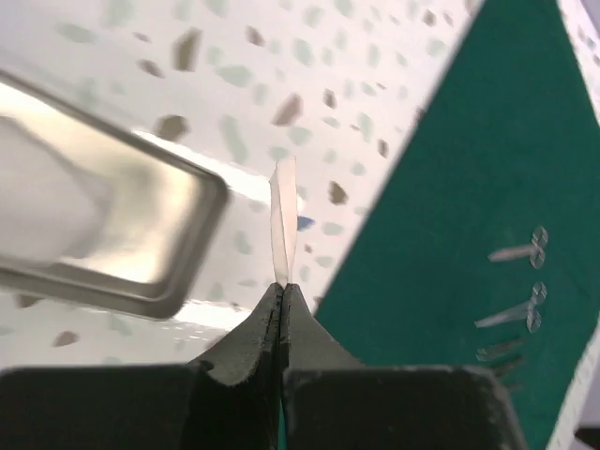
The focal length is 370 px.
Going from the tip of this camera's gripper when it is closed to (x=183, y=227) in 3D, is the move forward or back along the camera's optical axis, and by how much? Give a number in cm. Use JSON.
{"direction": "forward", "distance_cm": 7.6}

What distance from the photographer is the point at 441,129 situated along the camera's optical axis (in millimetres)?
335

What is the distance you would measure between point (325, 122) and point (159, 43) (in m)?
0.12

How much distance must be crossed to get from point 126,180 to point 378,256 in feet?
0.68

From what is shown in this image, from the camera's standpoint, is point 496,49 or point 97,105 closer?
point 97,105

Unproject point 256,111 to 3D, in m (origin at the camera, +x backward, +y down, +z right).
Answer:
(-0.237, -0.076, -0.032)

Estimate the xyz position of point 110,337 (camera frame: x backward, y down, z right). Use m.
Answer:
(-0.212, 0.064, -0.115)

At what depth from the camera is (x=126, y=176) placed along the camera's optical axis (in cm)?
20.2

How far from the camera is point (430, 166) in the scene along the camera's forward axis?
33.6cm

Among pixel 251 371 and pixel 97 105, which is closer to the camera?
pixel 251 371

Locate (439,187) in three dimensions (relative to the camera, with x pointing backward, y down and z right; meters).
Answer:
(-0.347, -0.039, 0.127)

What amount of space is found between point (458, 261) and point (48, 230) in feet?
1.17

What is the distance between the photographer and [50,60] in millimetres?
175

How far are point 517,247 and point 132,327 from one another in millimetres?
436

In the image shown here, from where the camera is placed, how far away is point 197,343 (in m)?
0.24

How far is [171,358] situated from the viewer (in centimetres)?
23.5

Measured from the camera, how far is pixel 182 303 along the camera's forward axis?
23.1cm

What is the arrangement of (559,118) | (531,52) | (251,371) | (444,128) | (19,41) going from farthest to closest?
(559,118)
(531,52)
(444,128)
(19,41)
(251,371)

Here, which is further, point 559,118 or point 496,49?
point 559,118

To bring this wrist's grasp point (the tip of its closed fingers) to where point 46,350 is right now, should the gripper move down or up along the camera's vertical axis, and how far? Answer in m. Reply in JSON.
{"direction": "down", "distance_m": 0.042}

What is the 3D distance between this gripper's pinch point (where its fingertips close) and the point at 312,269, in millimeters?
137

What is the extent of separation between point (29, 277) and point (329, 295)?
19.8 centimetres

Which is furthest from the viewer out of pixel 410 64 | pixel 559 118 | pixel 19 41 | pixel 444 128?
pixel 559 118

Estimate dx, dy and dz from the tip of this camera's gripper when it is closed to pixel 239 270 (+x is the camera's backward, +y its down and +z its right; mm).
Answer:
(-102, 5, -38)

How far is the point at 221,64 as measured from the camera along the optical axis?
22.0 cm

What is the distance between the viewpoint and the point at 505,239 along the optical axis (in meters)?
0.43

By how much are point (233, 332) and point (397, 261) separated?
25.9 cm
